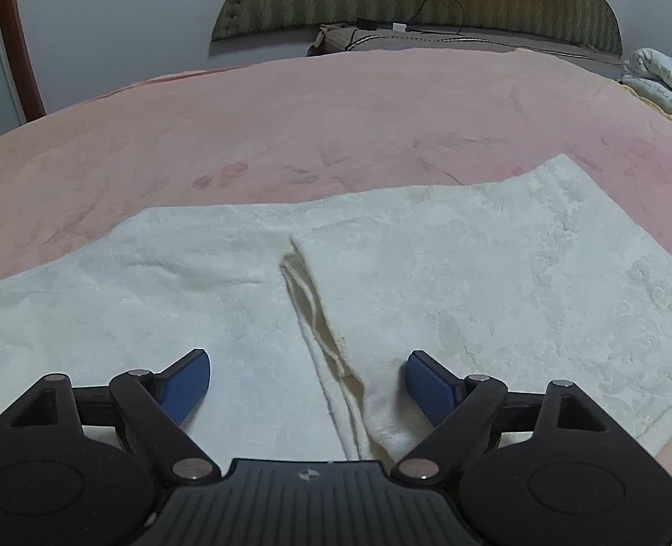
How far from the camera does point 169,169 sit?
0.298 metres

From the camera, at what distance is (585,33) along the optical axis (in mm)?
1358

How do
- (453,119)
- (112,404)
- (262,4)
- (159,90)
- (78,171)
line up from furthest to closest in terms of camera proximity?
(262,4), (159,90), (453,119), (78,171), (112,404)

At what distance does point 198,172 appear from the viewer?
0.296m

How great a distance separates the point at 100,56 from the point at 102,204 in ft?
4.341

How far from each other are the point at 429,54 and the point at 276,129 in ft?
1.261

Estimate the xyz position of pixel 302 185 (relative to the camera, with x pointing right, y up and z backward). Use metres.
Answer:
(-0.025, 0.066, -0.286)

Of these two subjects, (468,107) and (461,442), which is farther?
(468,107)

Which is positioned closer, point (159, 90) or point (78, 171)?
point (78, 171)

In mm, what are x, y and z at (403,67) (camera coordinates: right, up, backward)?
(102, 297, -498)

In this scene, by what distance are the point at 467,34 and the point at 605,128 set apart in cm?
115.6

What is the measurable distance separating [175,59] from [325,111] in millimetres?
1176

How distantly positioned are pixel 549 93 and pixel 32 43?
5.504ft

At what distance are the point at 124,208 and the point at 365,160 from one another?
200 millimetres

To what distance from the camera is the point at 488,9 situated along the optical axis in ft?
4.107

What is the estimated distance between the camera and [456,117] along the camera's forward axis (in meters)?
0.377

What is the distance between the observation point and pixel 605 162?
310 millimetres

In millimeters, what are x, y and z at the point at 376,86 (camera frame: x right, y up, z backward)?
(54, 233, -441)

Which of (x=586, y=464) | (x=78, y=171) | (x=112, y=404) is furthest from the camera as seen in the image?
(x=78, y=171)

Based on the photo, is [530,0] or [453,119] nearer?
[453,119]

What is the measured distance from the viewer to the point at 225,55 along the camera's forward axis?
1.231 meters

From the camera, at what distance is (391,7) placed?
120.5cm

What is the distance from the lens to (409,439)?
0.121m
